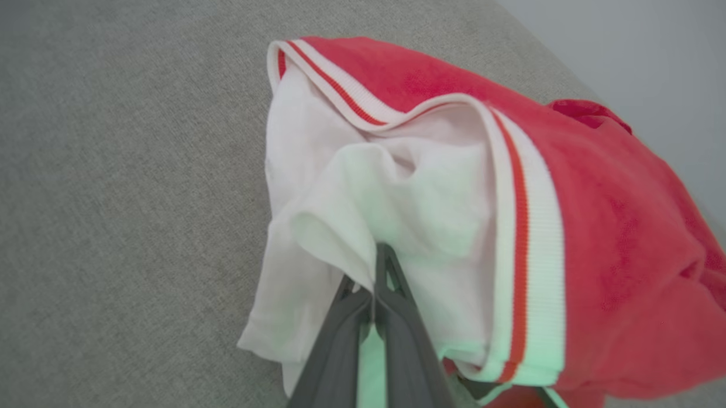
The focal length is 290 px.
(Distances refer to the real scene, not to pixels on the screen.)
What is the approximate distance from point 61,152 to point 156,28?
0.090 meters

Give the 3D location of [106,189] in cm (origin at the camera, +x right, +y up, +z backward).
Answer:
(-12.4, 0.7, -13.9)

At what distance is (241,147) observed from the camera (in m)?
0.155

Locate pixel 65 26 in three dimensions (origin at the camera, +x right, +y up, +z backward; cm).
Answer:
(-17.6, 10.5, -16.2)

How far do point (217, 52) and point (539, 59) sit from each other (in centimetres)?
26.5

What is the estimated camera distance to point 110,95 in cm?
15.3

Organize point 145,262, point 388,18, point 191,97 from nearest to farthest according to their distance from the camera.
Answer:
point 145,262
point 191,97
point 388,18

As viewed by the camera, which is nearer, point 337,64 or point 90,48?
point 337,64

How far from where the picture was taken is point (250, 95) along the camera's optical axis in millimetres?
167

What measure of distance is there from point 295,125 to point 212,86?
8.3 centimetres

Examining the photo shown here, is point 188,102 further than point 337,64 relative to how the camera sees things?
Yes

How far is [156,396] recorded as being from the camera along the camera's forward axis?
11.8cm

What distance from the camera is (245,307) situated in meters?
0.131

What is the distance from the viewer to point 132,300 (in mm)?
127

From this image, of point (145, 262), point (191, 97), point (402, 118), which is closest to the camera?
point (402, 118)

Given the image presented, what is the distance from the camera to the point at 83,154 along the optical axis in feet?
0.466

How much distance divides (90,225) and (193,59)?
0.105m

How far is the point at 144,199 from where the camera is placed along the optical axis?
139 millimetres

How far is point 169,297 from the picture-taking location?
5.07 inches

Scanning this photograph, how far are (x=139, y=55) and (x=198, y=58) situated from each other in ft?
0.104

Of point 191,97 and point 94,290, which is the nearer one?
point 94,290

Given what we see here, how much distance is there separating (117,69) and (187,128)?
0.057 meters

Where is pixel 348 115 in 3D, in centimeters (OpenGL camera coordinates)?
(-0.5, 3.5, -11.6)
